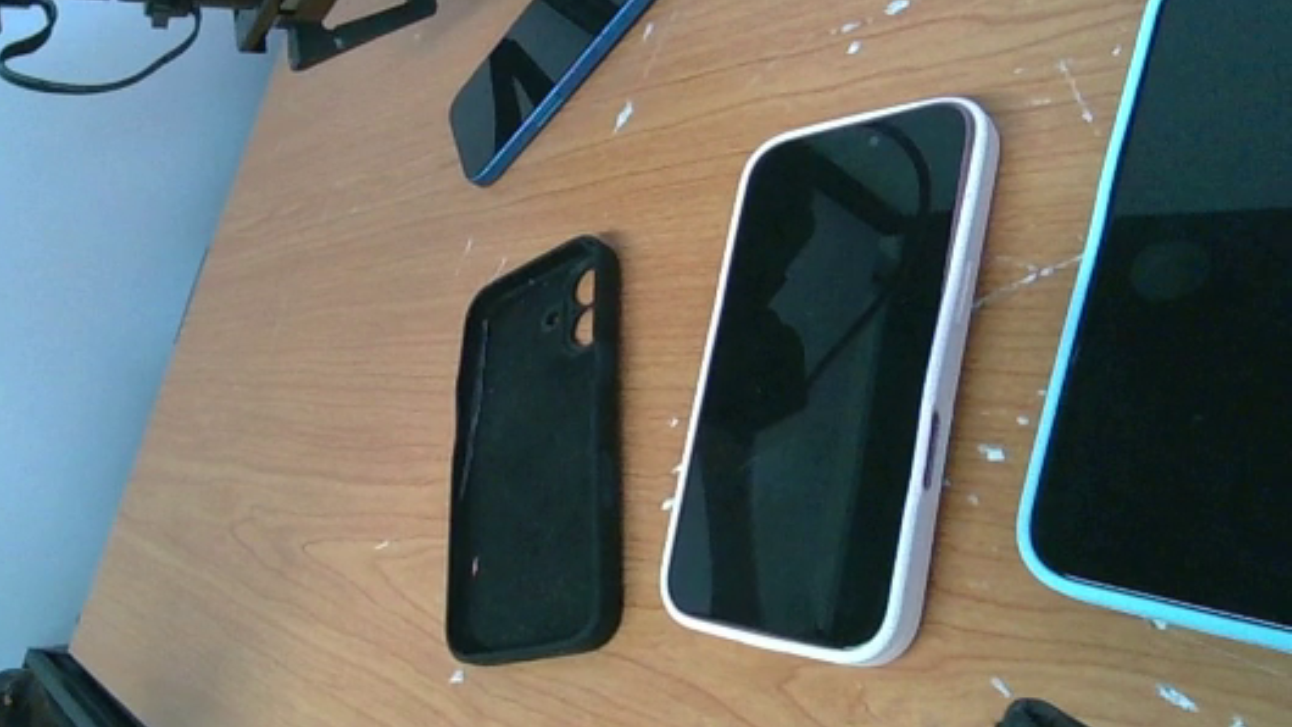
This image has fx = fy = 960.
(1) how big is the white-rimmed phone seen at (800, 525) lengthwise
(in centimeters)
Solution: 15.1 centimeters
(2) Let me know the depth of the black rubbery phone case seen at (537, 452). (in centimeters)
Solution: 34.2 centimeters
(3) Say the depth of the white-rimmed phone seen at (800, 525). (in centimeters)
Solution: 24.5 centimeters
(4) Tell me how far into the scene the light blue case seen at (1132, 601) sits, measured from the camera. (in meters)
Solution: 0.185 meters
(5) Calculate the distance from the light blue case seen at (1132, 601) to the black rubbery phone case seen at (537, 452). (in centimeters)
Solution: 19.4 centimeters
